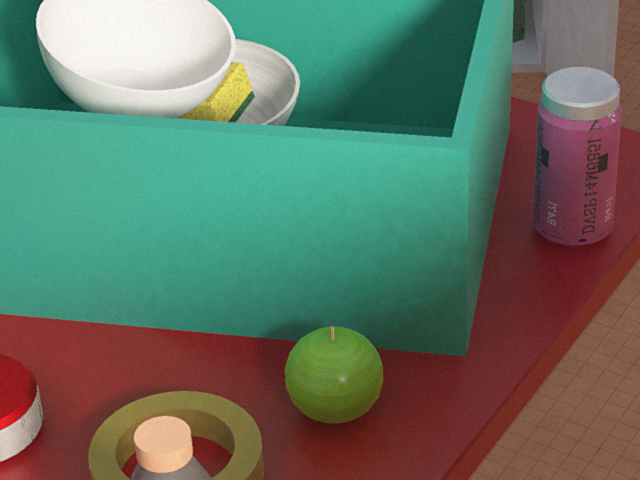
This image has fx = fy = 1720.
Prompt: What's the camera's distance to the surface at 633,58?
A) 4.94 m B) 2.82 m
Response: B

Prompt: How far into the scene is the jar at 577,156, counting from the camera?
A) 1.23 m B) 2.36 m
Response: A

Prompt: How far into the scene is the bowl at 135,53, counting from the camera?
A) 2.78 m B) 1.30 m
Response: B

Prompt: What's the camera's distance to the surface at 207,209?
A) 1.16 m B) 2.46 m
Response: A

